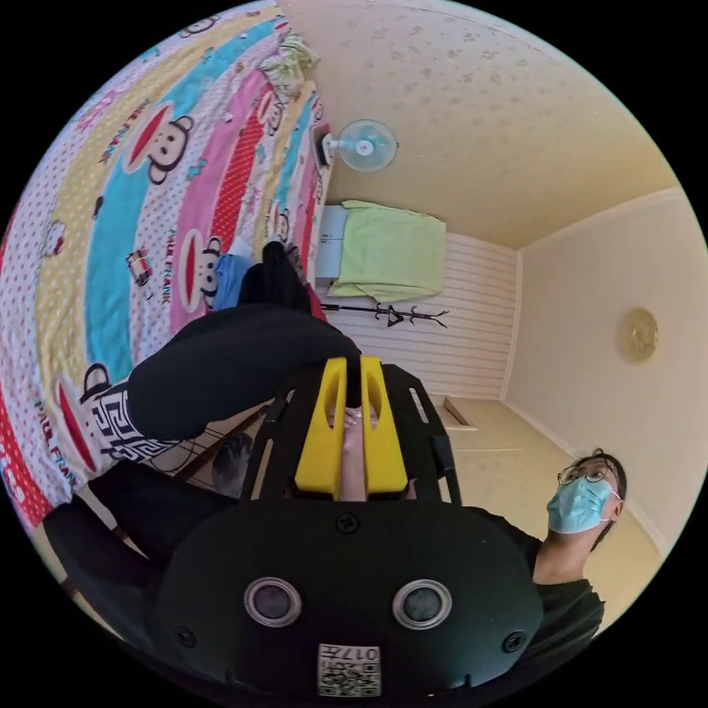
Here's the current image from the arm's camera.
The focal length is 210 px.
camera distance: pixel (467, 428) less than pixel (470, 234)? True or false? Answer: true
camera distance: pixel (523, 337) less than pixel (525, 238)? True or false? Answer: false
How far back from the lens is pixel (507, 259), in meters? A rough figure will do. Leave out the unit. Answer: 2.1
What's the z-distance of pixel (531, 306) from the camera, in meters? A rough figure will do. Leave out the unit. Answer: 1.9
